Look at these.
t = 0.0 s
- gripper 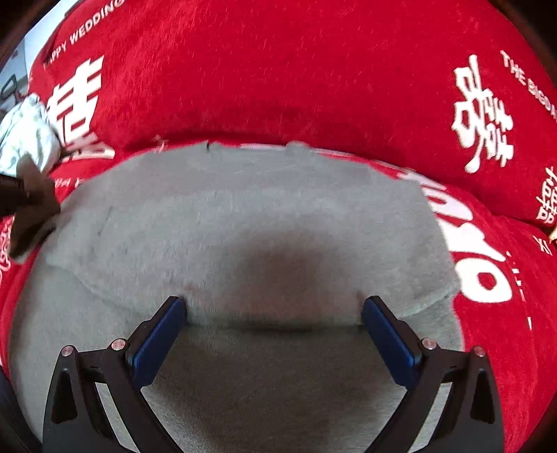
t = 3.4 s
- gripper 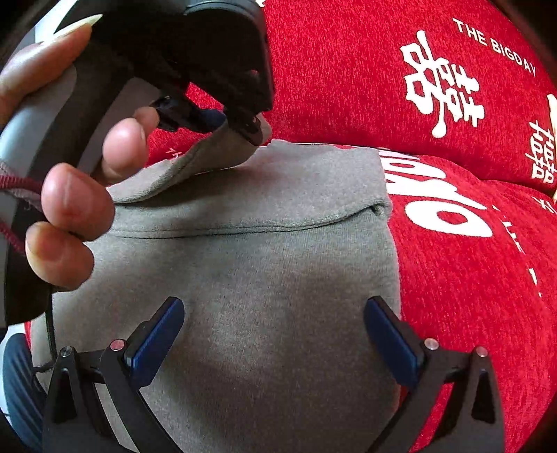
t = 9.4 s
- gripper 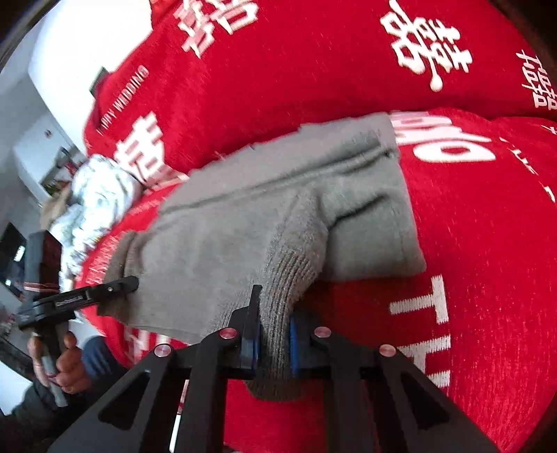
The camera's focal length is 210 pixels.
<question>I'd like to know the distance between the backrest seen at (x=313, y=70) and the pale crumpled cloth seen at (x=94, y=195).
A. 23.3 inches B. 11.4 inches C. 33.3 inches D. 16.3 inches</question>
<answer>C. 33.3 inches</answer>
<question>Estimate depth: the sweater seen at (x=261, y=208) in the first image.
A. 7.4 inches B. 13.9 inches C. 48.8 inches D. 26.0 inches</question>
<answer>A. 7.4 inches</answer>
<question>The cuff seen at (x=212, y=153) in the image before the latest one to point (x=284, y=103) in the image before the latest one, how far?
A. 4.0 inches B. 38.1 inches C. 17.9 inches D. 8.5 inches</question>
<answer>D. 8.5 inches</answer>
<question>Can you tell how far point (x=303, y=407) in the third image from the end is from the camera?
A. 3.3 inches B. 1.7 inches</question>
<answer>A. 3.3 inches</answer>
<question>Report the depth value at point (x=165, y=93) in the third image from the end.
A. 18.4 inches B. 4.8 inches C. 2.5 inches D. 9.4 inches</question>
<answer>D. 9.4 inches</answer>
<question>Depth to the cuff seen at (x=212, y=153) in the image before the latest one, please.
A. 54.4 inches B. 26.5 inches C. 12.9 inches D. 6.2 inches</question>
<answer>D. 6.2 inches</answer>
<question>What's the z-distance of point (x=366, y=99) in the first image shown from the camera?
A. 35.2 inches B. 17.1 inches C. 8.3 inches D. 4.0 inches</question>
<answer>C. 8.3 inches</answer>
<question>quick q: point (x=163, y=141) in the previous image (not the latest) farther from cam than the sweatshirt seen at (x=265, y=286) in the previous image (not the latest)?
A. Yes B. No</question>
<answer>A. Yes</answer>
